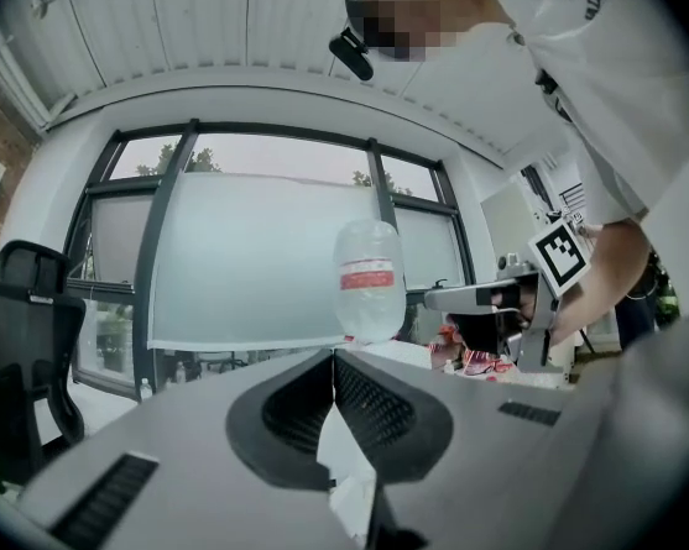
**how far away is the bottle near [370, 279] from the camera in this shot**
About 64.8 cm from the camera.

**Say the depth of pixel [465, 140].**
About 167.2 cm.

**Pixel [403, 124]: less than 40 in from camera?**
No.

